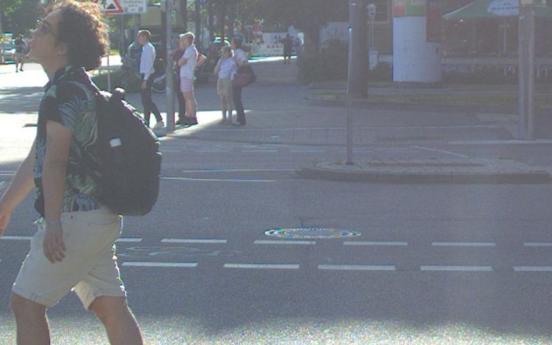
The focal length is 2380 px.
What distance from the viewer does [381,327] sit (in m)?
13.4

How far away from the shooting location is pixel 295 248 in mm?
18174

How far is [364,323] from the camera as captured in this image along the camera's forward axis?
1348 centimetres

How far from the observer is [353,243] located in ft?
60.8

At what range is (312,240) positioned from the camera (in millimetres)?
18739

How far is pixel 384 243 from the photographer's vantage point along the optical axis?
60.6 feet

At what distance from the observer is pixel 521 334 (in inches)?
518

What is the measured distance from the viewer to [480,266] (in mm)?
16891
